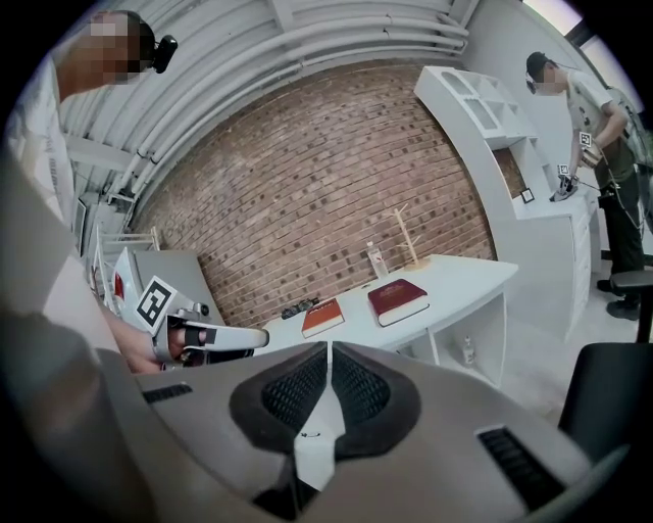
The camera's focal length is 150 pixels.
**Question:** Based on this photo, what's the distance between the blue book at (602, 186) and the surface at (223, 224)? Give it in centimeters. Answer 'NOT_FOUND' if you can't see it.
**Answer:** NOT_FOUND

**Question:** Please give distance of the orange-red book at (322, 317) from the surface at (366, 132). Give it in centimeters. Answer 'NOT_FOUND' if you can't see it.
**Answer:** 118.3

